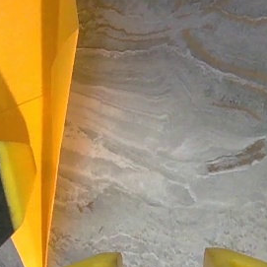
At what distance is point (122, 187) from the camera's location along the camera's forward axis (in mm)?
162

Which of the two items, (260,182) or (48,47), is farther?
(48,47)

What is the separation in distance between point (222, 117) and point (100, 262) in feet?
0.219

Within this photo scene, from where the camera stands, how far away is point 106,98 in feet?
0.551

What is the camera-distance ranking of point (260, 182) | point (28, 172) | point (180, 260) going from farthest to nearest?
1. point (28, 172)
2. point (180, 260)
3. point (260, 182)

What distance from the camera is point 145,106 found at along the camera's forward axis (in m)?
0.152

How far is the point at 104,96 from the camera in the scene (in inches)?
6.66

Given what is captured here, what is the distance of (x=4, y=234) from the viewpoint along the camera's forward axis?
0.480ft

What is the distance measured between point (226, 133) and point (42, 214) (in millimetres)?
99

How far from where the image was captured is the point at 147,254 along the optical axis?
153 millimetres

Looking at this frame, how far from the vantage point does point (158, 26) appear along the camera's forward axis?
14.7cm

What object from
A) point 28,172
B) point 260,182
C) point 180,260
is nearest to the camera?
point 260,182

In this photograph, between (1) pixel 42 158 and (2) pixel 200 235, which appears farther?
(1) pixel 42 158

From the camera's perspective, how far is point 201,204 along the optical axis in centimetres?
13.5

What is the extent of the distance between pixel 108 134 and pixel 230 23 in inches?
2.76

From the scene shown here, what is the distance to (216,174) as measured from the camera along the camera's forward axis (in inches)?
5.14

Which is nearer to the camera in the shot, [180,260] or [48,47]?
[180,260]

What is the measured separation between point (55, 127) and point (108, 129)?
0.086 ft

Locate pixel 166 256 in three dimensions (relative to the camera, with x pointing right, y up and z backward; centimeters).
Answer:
(1.2, -4.7, -14.6)

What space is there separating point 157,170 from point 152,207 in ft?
0.049

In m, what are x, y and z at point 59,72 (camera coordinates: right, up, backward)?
(-0.033, 0.028, -0.175)

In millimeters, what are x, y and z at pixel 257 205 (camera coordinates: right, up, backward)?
(39, -23, -120)

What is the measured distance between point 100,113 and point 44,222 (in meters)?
0.058
